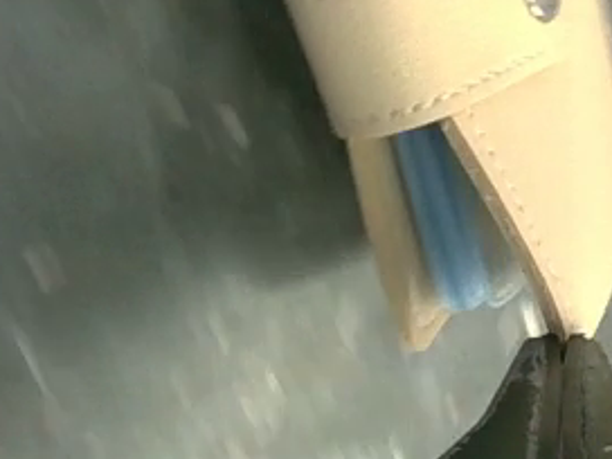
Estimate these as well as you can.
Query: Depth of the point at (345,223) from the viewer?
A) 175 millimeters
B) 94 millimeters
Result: A
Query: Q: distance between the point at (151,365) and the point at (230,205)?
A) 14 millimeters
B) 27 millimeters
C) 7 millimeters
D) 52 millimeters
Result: B
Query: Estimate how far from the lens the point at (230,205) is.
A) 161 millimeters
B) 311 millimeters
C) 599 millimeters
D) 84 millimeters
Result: A
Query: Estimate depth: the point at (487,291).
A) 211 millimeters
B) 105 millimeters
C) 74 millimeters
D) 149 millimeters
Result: D
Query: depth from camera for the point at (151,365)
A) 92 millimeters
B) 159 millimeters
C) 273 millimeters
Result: B
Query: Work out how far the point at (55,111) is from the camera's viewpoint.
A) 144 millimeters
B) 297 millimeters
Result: A
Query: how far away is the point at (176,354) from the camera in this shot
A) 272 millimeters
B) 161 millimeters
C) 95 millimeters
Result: B
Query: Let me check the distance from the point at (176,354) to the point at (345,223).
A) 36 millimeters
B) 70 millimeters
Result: A
